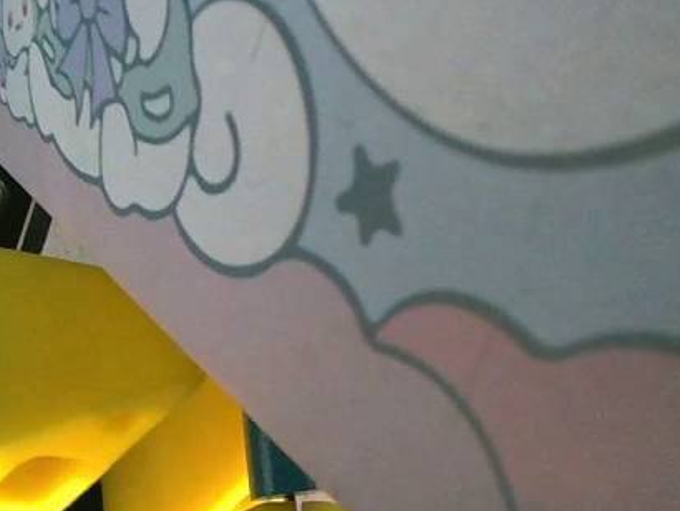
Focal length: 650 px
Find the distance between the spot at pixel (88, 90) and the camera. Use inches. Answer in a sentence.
From the viewpoint of this photo, the spot at pixel (88, 90) is 3.1 in away.
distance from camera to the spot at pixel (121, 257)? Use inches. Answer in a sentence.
The camera is separated from the spot at pixel (121, 257) by 3.1 in.
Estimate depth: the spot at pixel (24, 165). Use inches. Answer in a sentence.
Measured from the camera, the spot at pixel (24, 165) is 4.0 in away.
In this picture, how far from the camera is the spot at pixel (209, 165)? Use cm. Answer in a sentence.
Looking through the camera, the spot at pixel (209, 165) is about 6.3 cm away.
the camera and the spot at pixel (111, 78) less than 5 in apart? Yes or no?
Yes.
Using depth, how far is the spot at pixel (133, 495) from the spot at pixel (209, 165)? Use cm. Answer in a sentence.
The Euclidean distance from the spot at pixel (133, 495) to the spot at pixel (209, 165) measures 9.1 cm.
